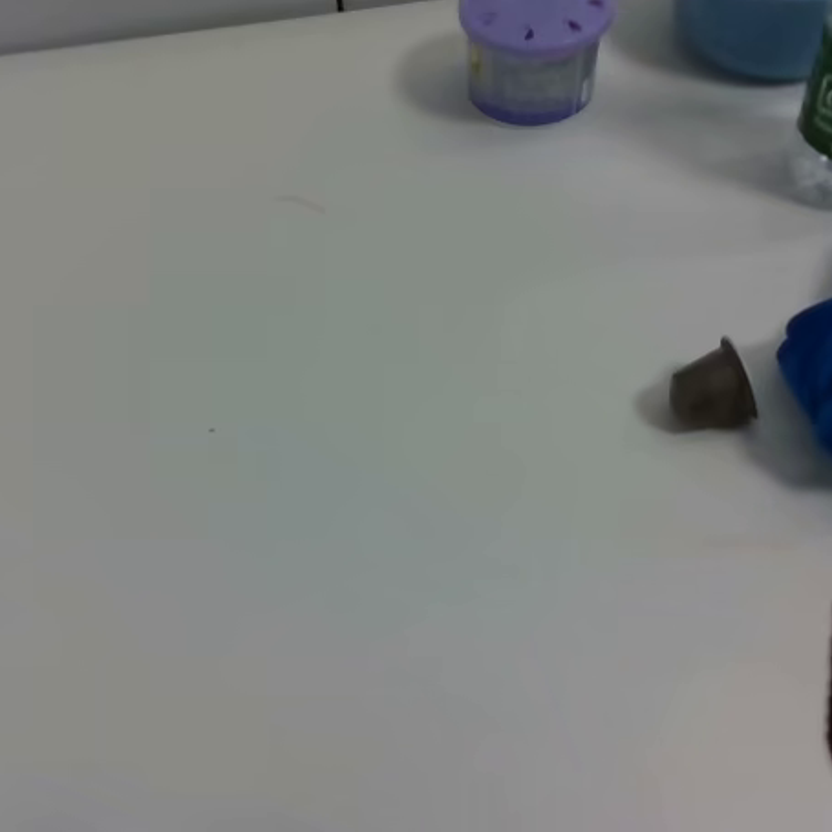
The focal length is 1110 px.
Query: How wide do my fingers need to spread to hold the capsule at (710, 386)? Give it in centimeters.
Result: 3.2 cm
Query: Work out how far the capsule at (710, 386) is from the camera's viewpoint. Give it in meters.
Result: 0.439 m
